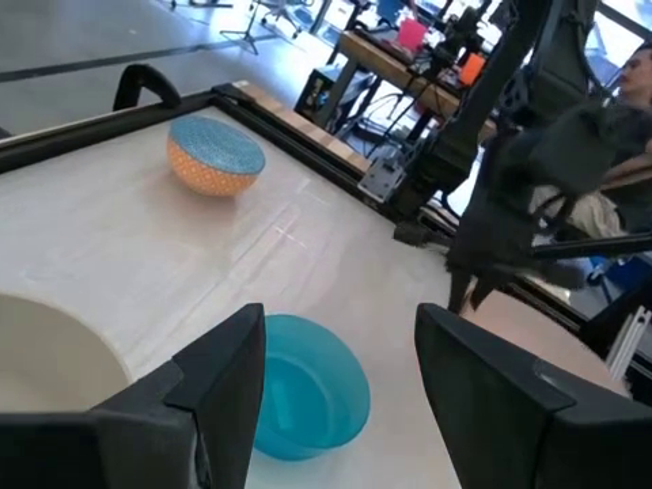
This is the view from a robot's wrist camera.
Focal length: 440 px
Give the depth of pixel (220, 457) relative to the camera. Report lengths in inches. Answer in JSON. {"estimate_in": 2.7}
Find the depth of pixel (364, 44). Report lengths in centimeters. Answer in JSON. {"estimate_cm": 211.6}
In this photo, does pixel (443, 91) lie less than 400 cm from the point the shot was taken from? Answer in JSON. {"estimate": true}
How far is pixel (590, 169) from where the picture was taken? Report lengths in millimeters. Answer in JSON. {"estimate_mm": 401}
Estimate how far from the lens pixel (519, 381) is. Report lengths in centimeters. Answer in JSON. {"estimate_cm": 6.8}
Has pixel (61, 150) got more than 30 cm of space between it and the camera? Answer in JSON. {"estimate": true}
